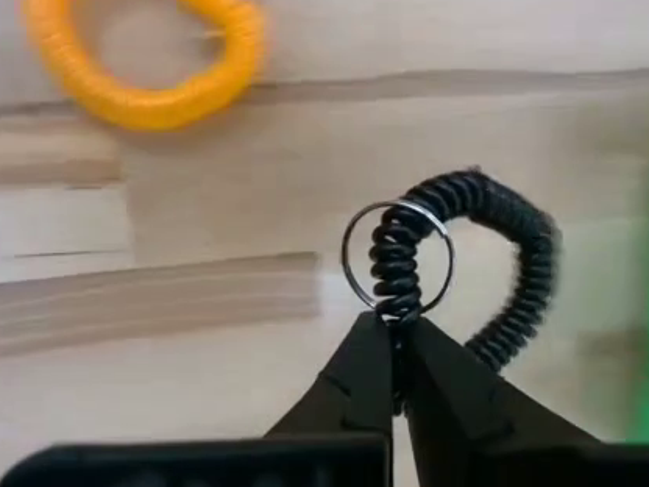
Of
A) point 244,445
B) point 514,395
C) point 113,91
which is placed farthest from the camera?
point 113,91

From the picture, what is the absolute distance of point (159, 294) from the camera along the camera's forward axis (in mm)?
171

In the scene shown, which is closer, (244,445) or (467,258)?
(244,445)

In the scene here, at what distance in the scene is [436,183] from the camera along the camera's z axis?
111 mm

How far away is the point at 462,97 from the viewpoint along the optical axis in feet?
0.575

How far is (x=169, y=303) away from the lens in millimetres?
172

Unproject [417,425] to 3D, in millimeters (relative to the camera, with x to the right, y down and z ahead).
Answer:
(16, 31, 86)

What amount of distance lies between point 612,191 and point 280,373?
0.147 m

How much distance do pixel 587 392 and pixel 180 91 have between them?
200 mm

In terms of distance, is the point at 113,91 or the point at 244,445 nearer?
the point at 244,445

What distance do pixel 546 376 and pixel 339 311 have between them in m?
0.096

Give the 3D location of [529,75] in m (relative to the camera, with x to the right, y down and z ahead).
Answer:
(0.074, -0.060, 0.178)

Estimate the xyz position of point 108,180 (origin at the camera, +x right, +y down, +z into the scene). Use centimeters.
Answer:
(-6.7, -2.0, 16.1)

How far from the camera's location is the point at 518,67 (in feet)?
0.579

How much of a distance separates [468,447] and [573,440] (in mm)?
12

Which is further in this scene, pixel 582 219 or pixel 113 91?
pixel 582 219

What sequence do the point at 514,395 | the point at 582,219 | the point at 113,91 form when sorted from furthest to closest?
the point at 582,219, the point at 113,91, the point at 514,395

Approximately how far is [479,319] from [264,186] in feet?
0.319

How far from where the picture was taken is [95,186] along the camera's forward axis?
160mm

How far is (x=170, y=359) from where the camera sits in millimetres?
176

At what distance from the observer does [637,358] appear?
8.33 inches

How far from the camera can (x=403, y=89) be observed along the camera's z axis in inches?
6.73

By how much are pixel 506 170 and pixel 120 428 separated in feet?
0.541
